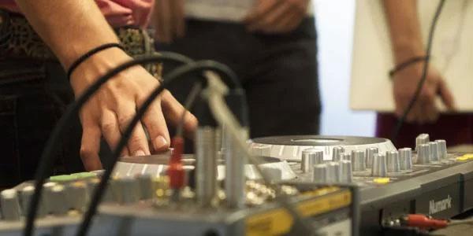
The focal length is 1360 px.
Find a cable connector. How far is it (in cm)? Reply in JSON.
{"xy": [176, 164], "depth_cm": 106.9}
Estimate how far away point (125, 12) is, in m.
1.63
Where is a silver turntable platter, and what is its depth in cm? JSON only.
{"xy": [314, 141], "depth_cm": 145.8}
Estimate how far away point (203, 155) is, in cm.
104.0
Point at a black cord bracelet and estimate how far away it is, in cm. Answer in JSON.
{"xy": [91, 54], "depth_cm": 142.7}
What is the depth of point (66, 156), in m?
1.59
